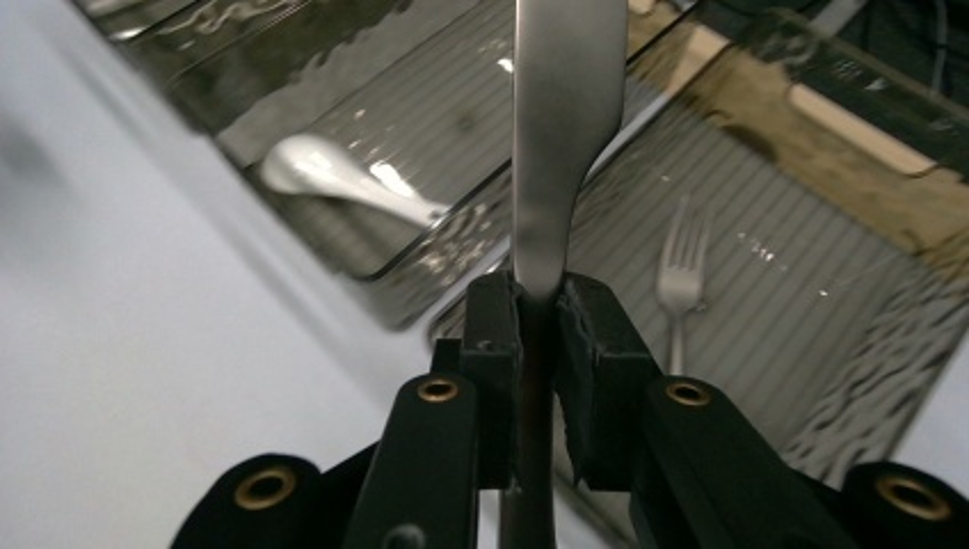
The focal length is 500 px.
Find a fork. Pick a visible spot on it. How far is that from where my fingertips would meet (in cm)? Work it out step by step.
Where the fingertips would meet: pixel (522, 303), depth ≈ 11.2 cm
Fork: pixel (684, 245), depth ≈ 28.7 cm
Forward = object depth - fingertip depth = 28.7 - 11.2 = 17.5 cm
Right of the fingertips ≈ 10.7 cm
Down from the fingertips ≈ -2.3 cm
Straight-line distance = sqrt(forward^2 + right^2 + down^2) = sqrt(17.5^2 + 10.7^2 + (-2.3)^2) = 20.6 cm
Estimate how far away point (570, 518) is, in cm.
23.0
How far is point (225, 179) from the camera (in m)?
0.308
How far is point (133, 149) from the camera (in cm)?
31.8
